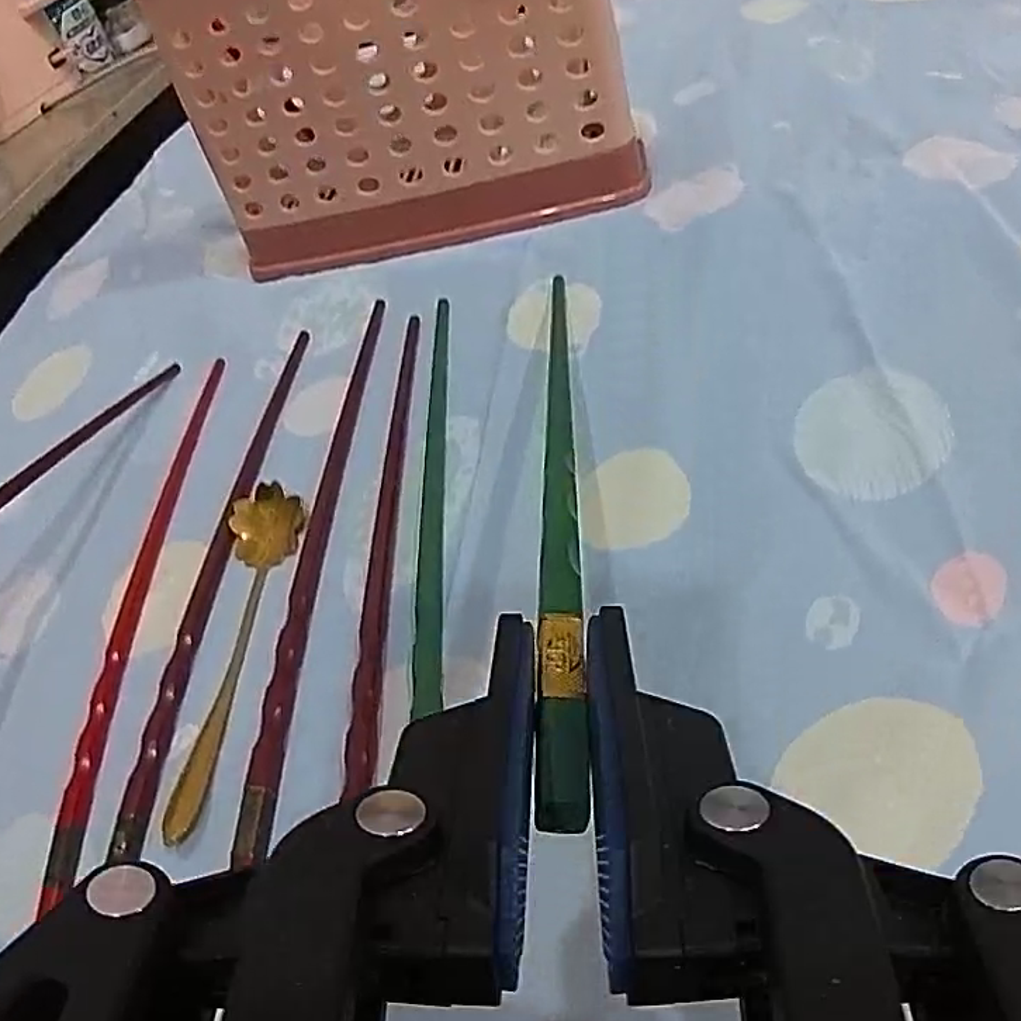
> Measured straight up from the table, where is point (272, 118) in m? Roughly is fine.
0.07 m
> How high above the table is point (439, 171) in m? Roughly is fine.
0.03 m
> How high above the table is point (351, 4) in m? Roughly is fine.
0.11 m
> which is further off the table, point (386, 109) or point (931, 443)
Point (386, 109)
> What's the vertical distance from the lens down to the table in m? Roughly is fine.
0.18 m
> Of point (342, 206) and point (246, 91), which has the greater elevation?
Point (246, 91)
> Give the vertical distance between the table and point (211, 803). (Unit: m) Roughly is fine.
0.00 m
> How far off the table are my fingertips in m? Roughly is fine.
0.07 m
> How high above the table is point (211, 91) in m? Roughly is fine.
0.09 m
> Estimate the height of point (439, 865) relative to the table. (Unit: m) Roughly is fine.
0.11 m
